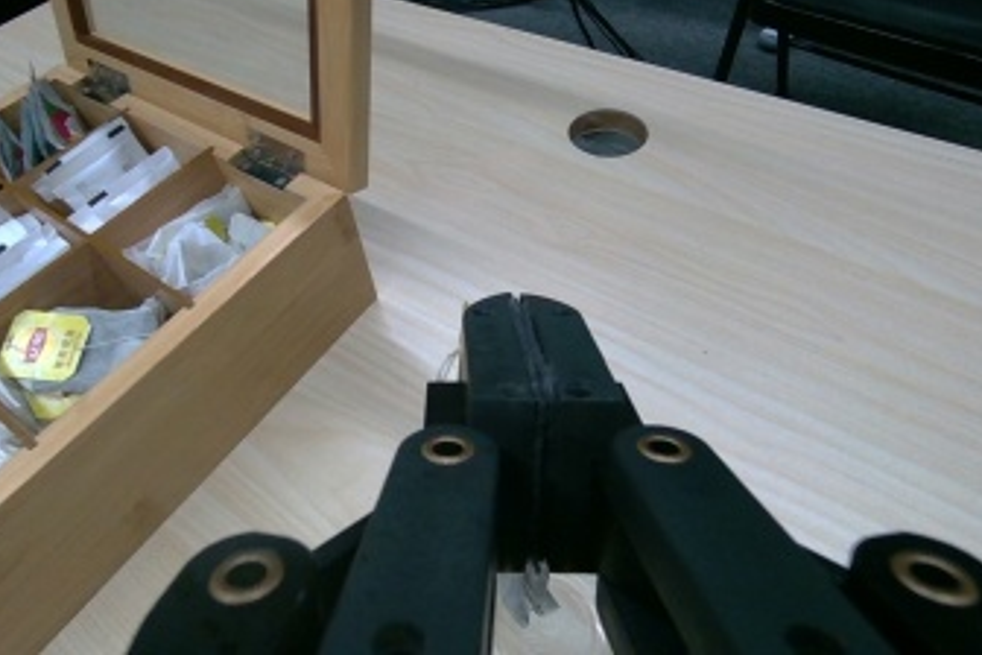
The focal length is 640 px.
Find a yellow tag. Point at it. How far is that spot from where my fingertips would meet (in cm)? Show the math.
Where the fingertips would meet: pixel (510, 340), depth ≈ 11.2 cm
Yellow tag: pixel (42, 349), depth ≈ 25.4 cm
Forward = object depth − fingertip depth = 25.4 − 11.2 = 14.2 cm
Right of the fingertips ≈ -17.7 cm
Down from the fingertips ≈ 1.2 cm
Total distance = √(forward² + right² + down²) = √(14.2² + (-17.7)² + 1.2²) = 22.7 cm
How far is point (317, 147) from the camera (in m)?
0.28
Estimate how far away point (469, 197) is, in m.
0.38
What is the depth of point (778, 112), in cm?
40.5
